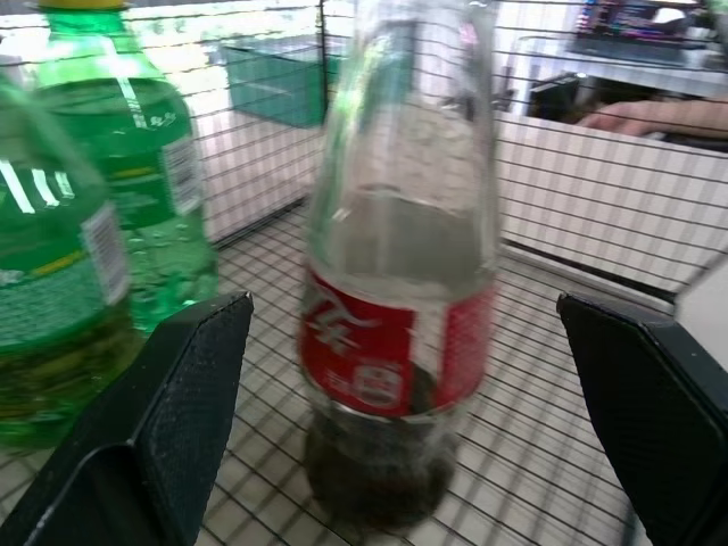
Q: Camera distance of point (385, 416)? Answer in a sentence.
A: The estimated depth of point (385, 416) from the camera is 4.6 inches.
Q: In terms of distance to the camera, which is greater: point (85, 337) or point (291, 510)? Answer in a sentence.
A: Of point (85, 337) and point (291, 510), the one with the larger depth is point (291, 510).
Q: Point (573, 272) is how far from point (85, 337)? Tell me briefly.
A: Straight-line distance, point (85, 337) to point (573, 272): 11.1 inches.
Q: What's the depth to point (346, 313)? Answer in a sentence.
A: The distance between the camera and point (346, 313) comes out to 4.1 inches.
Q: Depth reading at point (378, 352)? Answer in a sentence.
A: Point (378, 352) has a depth from the camera of 4.2 inches.
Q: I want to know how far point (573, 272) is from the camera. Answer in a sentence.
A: Along the camera's viewing axis, point (573, 272) is 11.9 inches out.
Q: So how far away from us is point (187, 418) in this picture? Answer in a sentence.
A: The range from the camera to point (187, 418) is 2.6 inches.
